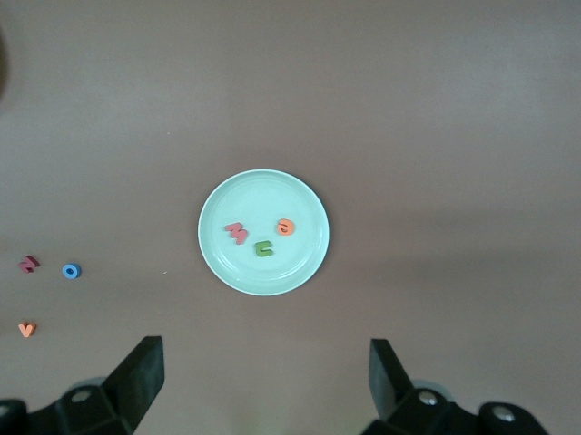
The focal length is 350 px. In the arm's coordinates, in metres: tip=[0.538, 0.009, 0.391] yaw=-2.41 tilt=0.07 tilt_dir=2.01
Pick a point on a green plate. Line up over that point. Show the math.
Green plate: at (263, 232)
Going straight down, the gripper lands at: (288, 211)
Error right in the image: about -0.039 m
Error up in the image: about -0.033 m
Image right, in the arm's axes = (cos(yaw), sin(yaw)) = (cos(-2.41), sin(-2.41)) = (-0.744, -0.668)
Image up, in the arm's axes = (-sin(yaw), cos(yaw)) = (0.668, -0.744)
Move = error right * image right + error up * image up = -0.039 * (-0.744, -0.668) + (-0.033) * (0.668, -0.744) = (0.007, 0.051) m
New position = tip + move = (0.538, 0.009) + (0.007, 0.051) = (0.545, 0.060) m
Length of the move = sqrt(0.007^2 + 0.051^2) = 0.051 m
Lined up before moving (within 0.02 m)? 0.051 >= 0.02, so no
